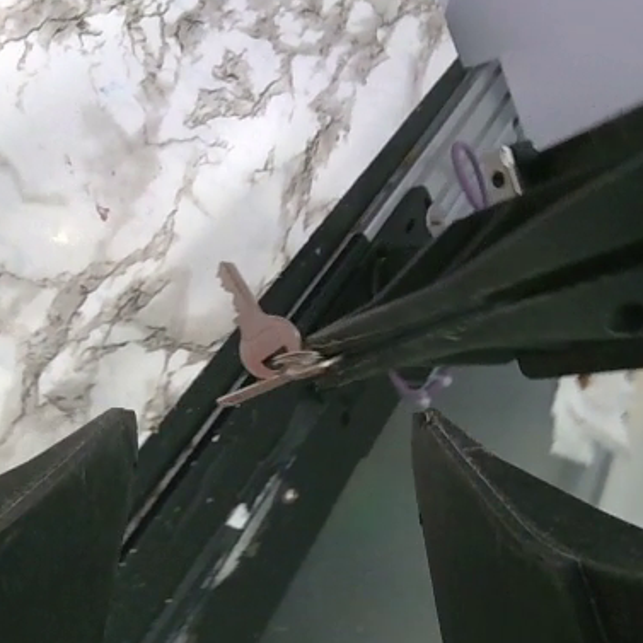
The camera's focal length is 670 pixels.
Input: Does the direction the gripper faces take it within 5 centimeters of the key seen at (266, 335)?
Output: Yes
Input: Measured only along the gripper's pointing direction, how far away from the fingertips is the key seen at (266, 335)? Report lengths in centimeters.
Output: 4.4 centimeters
